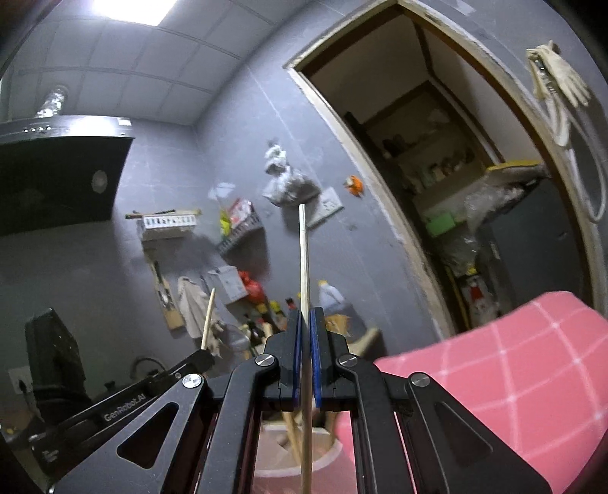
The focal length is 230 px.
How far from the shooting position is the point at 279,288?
1072 millimetres

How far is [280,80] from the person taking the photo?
914mm

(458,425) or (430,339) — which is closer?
(458,425)

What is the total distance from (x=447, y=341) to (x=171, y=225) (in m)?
0.998

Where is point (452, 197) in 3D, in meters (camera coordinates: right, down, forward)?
(1.276, -0.482, 1.642)

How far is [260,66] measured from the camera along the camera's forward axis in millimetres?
968

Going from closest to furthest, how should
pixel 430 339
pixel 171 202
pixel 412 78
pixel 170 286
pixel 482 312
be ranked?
pixel 430 339, pixel 170 286, pixel 171 202, pixel 482 312, pixel 412 78

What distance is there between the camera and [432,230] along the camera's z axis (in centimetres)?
165.5

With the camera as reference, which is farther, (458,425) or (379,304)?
(379,304)

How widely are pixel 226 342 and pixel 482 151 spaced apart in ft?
7.221

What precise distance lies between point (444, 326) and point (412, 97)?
197.6 cm

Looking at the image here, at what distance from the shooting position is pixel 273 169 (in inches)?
35.22

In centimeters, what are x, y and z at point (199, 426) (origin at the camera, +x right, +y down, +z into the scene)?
(-3.2, 5.5, 5.4)

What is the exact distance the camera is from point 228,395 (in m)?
0.062

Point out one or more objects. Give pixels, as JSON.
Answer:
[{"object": "range hood", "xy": [57, 179]}, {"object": "pink checked cloth", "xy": [493, 364]}]

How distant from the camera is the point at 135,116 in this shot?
998 millimetres

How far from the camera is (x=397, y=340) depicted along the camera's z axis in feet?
2.561

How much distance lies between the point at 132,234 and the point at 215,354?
611 millimetres
